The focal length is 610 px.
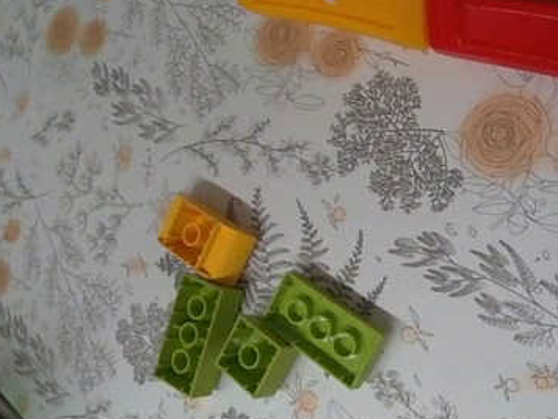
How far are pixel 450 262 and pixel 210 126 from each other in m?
0.176

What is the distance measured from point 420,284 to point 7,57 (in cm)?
41.6

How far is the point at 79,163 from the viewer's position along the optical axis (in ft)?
1.491

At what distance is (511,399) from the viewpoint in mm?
264

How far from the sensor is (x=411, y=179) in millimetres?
307

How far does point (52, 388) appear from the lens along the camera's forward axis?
17.11 inches

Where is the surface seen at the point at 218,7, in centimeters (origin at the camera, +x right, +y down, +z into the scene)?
(-3.9, -12.9, 40.0)

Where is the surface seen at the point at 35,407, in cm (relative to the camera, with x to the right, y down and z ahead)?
(-17.9, 14.5, 44.2)

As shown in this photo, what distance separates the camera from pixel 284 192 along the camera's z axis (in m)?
0.349

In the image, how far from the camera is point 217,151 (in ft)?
1.251

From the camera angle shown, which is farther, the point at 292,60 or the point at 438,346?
the point at 292,60

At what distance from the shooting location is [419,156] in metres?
0.307

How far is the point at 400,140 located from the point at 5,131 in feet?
1.162

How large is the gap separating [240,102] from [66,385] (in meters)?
0.232

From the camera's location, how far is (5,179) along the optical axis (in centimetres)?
50.5

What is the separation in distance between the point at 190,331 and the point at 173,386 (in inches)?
1.26

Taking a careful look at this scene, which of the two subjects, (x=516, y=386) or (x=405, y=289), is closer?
(x=516, y=386)

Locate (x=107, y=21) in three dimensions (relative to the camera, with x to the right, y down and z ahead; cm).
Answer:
(-12.7, -13.9, 46.1)

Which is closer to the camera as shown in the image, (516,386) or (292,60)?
(516,386)

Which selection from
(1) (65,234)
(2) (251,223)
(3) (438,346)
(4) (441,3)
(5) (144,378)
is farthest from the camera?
(1) (65,234)

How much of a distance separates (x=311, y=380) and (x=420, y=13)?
18.8 centimetres

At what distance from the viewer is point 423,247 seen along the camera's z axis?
0.298 m

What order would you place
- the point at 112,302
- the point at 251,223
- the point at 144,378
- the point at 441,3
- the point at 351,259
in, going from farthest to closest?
the point at 112,302 → the point at 144,378 → the point at 251,223 → the point at 351,259 → the point at 441,3
